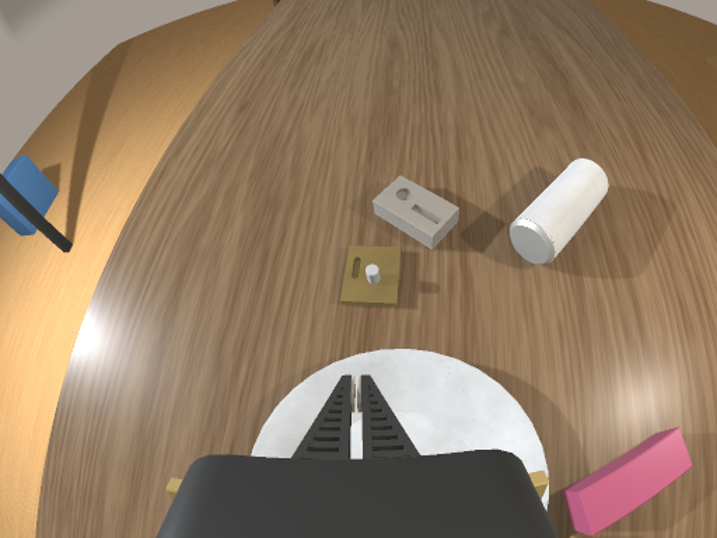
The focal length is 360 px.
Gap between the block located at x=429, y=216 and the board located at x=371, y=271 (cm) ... 2
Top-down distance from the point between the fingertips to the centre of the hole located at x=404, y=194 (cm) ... 22
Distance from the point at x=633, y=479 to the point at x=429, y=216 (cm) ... 31
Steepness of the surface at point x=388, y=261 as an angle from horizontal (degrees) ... 0
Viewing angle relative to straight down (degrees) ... 32
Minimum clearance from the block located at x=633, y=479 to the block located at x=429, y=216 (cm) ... 26
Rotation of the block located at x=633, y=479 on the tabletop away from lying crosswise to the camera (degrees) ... 15
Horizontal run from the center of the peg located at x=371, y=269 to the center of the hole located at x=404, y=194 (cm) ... 10
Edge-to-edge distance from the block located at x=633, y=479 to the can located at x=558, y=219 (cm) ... 19
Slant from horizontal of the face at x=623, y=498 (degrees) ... 0
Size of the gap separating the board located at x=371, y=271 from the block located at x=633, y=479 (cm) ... 22
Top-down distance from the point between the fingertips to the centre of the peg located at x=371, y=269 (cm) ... 13
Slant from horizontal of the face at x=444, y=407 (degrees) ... 18
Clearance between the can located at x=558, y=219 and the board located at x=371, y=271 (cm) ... 11
